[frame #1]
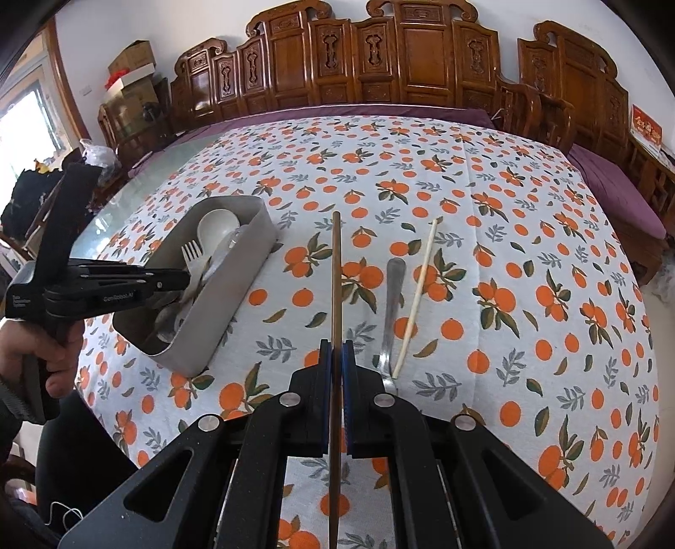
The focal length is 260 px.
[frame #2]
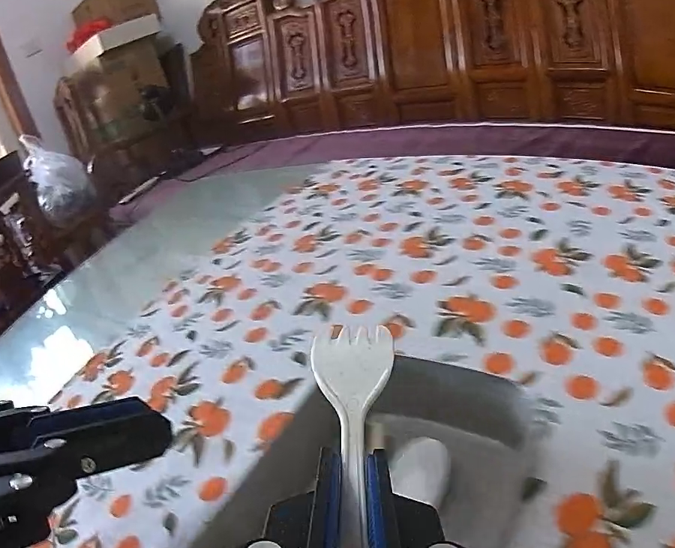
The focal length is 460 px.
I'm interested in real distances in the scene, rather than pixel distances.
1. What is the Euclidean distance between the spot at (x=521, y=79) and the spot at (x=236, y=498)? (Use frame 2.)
roughly 125.8 cm
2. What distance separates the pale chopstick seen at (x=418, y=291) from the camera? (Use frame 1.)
Approximately 23.3 cm.
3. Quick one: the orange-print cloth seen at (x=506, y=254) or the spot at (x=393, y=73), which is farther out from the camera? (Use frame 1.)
The more distant is the spot at (x=393, y=73).
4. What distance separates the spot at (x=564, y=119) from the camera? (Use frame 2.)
Depth: 109.2 cm.
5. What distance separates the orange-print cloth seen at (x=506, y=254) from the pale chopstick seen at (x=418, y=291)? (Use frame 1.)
About 12.6 cm, straight-line.
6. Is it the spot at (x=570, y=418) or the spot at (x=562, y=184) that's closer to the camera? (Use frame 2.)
The spot at (x=570, y=418) is nearer the lens.
